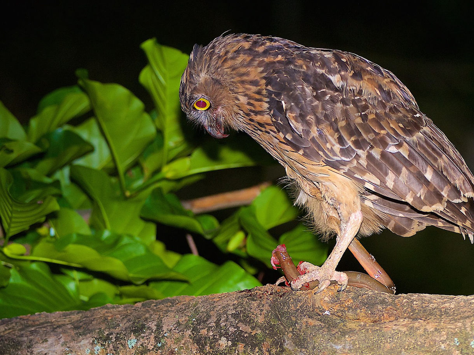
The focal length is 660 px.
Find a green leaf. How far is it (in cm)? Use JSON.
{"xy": [107, 256], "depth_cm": 81.4}
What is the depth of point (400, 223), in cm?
86.4
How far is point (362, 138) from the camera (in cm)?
78.5
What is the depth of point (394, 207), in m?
0.83
